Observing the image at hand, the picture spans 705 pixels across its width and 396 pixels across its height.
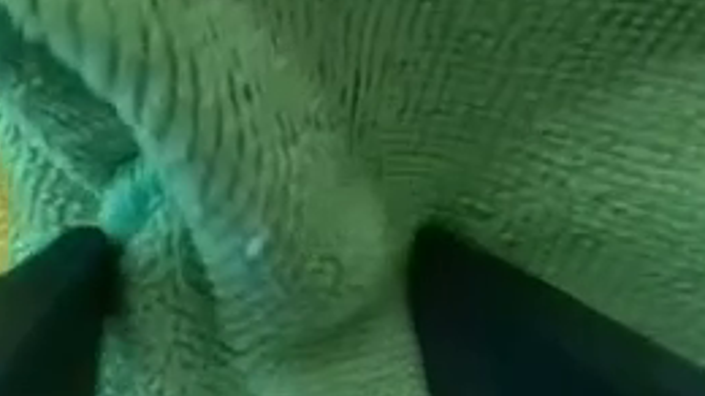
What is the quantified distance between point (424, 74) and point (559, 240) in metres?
0.028

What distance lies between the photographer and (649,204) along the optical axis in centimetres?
10.9

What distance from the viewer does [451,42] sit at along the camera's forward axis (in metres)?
0.098

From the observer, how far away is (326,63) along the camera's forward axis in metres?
0.093

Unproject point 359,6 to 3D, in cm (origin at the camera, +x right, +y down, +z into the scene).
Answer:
(0.1, -2.0, 9.2)

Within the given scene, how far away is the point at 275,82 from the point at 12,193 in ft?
0.131

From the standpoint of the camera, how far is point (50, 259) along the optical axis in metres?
0.090

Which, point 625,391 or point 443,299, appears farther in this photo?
point 443,299

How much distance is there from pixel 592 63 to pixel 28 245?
0.070 meters

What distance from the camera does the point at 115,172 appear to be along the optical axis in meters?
0.097

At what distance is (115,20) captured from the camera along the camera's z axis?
0.079 meters

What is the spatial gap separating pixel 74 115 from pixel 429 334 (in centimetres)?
4.6

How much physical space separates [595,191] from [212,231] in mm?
46

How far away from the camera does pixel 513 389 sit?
8.4 cm

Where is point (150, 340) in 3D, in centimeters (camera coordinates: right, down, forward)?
(-2.4, 1.7, 10.3)

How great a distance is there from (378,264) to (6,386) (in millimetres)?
50

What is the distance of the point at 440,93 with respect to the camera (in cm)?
10.1

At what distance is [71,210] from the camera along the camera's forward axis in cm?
10.1

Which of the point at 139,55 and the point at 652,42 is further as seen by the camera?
the point at 652,42

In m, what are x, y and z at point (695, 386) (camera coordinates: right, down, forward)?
(0.026, 0.014, 0.074)
